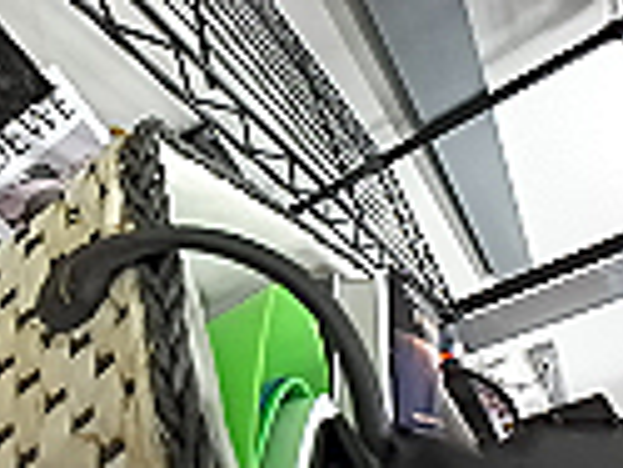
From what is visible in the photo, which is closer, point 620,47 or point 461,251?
point 620,47

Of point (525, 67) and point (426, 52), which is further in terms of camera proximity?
point (525, 67)

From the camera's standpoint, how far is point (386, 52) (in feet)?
2.484

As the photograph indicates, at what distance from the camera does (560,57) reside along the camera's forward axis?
77.2cm

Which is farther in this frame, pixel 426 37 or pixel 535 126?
pixel 535 126

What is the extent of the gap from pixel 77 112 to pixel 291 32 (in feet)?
1.063

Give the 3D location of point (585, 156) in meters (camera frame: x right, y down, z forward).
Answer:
(0.636, -0.179, 1.102)

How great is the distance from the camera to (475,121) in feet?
2.929

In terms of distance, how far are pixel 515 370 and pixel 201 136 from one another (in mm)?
2384

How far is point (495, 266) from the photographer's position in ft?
4.664

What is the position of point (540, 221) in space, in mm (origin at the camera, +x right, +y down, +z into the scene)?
(636, -33, 1306)

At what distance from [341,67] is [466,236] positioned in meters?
0.688

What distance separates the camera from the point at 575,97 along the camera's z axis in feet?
3.059

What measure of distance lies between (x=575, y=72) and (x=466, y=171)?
0.854 feet

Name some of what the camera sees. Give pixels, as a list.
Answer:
- basket [22, 360]

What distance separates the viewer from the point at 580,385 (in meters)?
3.530

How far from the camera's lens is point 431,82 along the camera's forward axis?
77.7 cm

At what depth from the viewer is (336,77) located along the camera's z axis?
2.556 ft
